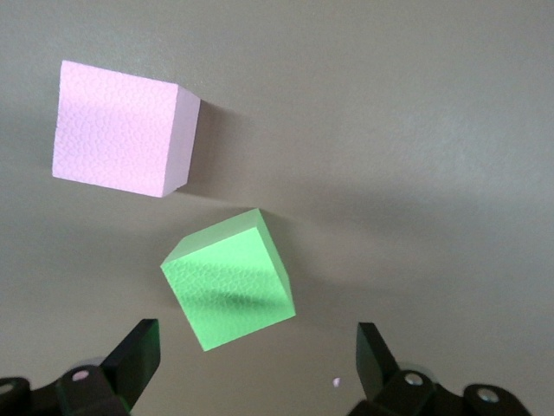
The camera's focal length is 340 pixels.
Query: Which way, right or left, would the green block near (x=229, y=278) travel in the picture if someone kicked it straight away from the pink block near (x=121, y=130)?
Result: right
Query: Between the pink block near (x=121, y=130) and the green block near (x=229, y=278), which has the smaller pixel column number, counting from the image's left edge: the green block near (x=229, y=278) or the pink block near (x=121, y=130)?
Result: the pink block
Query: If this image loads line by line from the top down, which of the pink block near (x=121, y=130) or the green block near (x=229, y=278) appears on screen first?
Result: the pink block
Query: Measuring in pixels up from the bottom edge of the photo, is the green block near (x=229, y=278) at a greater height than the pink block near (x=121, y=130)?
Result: no
